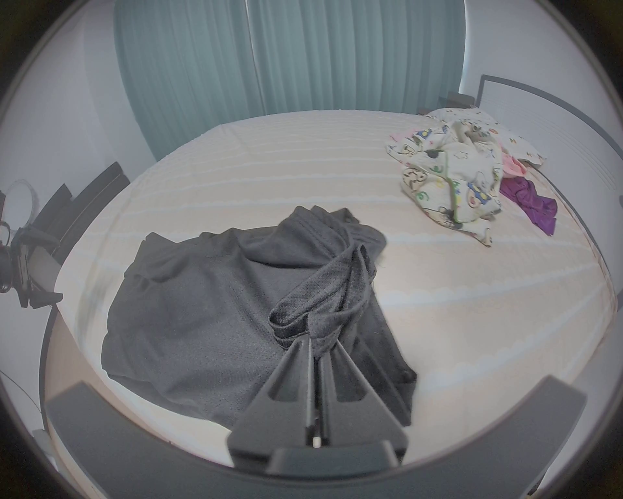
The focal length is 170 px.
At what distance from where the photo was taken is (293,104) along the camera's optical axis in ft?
3.78

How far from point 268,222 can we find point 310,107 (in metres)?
1.50

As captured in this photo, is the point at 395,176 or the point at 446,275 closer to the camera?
the point at 446,275

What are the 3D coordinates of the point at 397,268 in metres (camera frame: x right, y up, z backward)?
(0.091, -0.019, -0.164)

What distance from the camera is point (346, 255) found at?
125mm

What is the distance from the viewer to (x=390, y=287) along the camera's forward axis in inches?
5.99

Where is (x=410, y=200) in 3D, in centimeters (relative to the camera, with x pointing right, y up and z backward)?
(15.4, 7.6, -23.2)

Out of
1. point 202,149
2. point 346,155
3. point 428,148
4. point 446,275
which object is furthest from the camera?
point 202,149

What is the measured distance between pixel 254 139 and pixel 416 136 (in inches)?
19.83

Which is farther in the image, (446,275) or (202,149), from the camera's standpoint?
(202,149)

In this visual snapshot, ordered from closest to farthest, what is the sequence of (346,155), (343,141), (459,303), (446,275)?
(459,303)
(446,275)
(346,155)
(343,141)

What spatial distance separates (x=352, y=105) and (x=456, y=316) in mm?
1619

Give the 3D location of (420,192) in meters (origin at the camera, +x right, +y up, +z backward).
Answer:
(0.156, 0.082, -0.208)

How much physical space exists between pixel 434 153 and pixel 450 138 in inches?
3.99

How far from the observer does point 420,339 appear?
0.12 meters

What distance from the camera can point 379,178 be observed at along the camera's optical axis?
27.6 cm

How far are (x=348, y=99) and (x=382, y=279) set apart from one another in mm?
1580

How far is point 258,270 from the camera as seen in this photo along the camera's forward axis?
0.14 metres

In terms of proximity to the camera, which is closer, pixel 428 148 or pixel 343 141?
pixel 428 148

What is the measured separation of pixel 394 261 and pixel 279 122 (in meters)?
0.84

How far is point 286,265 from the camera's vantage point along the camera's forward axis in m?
0.14

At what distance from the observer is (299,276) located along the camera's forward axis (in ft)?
0.45

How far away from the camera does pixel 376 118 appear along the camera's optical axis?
0.67 metres
